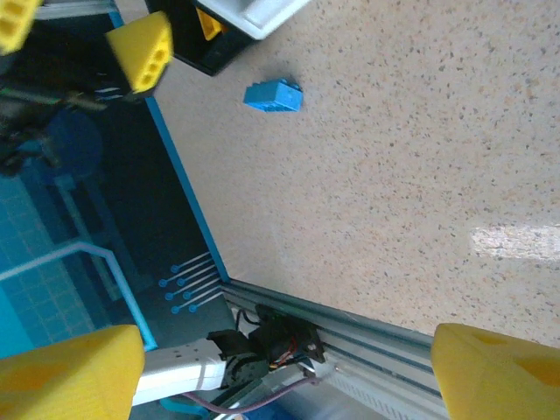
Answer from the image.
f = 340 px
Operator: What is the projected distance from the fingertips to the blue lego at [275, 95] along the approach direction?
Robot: Approximately 279 millimetres.
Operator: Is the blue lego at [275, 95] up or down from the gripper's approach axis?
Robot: Up.
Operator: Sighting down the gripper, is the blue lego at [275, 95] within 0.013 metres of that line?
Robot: No.
